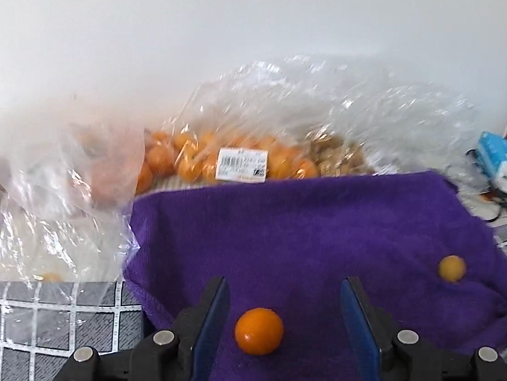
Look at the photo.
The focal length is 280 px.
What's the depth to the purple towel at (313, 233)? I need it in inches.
10.7 inches
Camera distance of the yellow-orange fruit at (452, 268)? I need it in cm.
22.7 centimetres
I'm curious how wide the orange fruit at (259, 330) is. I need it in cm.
3.3 centimetres
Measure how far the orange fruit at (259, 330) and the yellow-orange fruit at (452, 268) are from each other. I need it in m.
0.183 metres
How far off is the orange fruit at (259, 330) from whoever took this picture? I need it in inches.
6.6 inches
